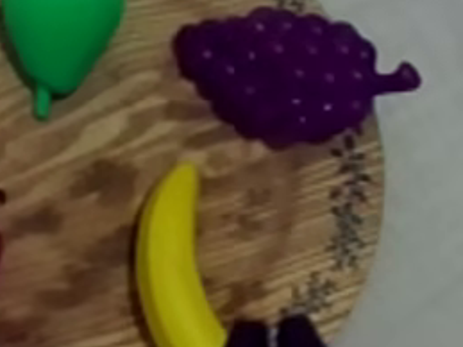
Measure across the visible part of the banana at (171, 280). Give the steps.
Real size ~ 3.4 cm
Endpoints: (137, 287), (200, 275)
Size in the image = sqrt((200 - 137)**2 + (287 - 275)**2) = 64 px
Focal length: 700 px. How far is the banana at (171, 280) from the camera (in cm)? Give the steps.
Depth = focal length * real size / size in the image = 700 * 3.4 / 64 = 37.2 cm
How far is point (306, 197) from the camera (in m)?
0.409
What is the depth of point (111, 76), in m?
0.411
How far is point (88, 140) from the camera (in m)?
0.399
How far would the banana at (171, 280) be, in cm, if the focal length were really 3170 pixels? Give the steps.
Depth = focal length * real size / size in the image = 3170 * 3.4 / 64 = 168.4 cm
